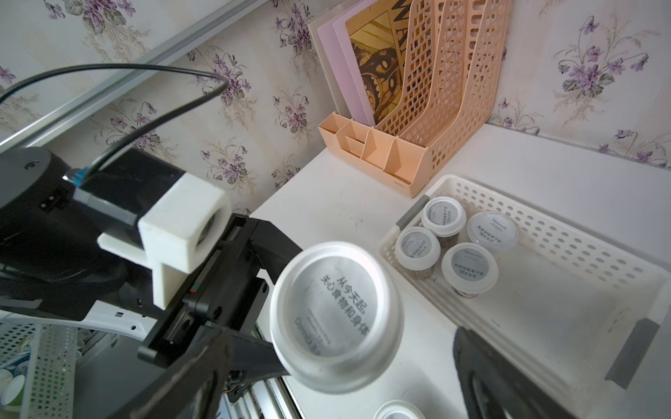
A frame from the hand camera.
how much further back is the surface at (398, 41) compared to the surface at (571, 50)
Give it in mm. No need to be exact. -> 128
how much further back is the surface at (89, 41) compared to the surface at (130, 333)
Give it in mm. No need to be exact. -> 212
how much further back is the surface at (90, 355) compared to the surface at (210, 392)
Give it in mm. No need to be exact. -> 500
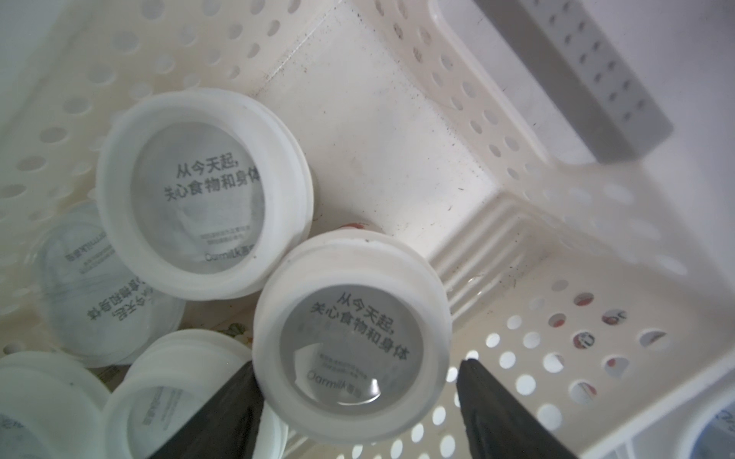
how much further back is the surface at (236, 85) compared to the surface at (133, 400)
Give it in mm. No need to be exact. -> 40
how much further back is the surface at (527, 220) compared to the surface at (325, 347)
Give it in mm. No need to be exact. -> 61
